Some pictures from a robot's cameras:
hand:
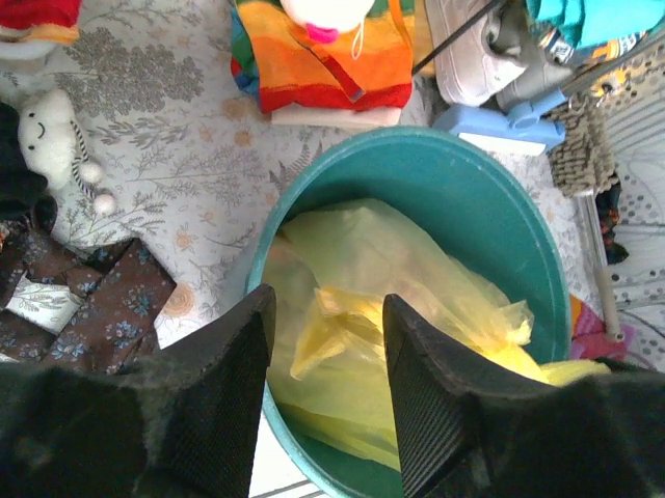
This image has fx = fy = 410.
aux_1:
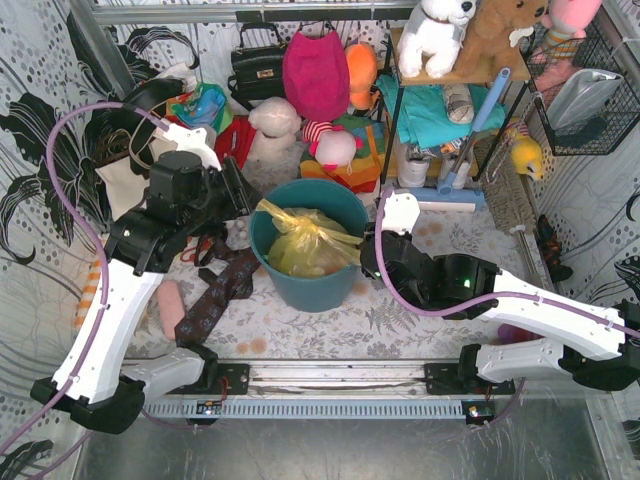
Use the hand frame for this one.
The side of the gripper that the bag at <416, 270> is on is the right.
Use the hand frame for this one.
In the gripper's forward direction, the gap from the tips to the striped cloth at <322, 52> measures four hundred twenty-six millimetres.
